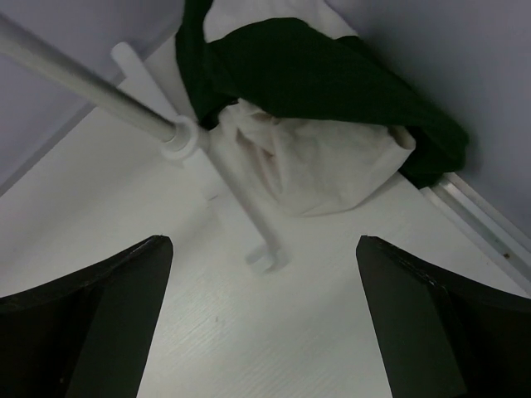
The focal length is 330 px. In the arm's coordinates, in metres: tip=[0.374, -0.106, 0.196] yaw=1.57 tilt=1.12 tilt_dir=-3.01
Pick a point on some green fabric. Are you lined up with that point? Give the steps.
Green fabric: pixel (277, 64)
Spot straight below the gripper: (318, 264)
Error right in the image ≈ -0.013 m
Error up in the image ≈ 0.159 m
Image right, in the arm's axes = (cos(yaw), sin(yaw)) = (cos(1.57), sin(1.57)) = (0.001, 1.000)
Image up, in the arm's axes = (-sin(yaw), cos(yaw)) = (-1.000, 0.001)
Move = error right · image right + error up · image up = -0.013 · (0.001, 1.000) + 0.159 · (-1.000, 0.001) = (-0.159, -0.013) m
Goal = tip + move = (0.374, -0.106) + (-0.159, -0.013) = (0.215, -0.119) m
Distance to move = √((-0.159)² + (-0.013)²) = 0.160 m
Lined up (within 0.02 m)? 0.160 ≥ 0.02, so no
